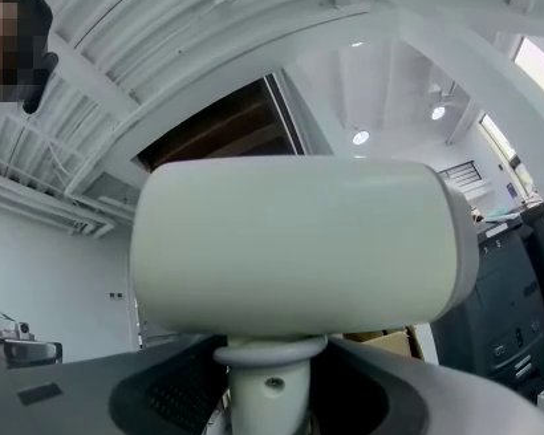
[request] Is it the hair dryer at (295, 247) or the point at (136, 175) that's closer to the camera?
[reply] The hair dryer at (295, 247).
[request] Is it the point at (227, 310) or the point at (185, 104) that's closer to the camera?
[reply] The point at (227, 310).
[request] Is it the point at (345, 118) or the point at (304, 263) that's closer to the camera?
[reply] The point at (304, 263).
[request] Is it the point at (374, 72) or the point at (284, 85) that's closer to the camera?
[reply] The point at (284, 85).
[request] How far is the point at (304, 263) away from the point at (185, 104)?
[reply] 1.59 m.
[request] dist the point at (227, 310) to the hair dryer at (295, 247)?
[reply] 0.03 m.
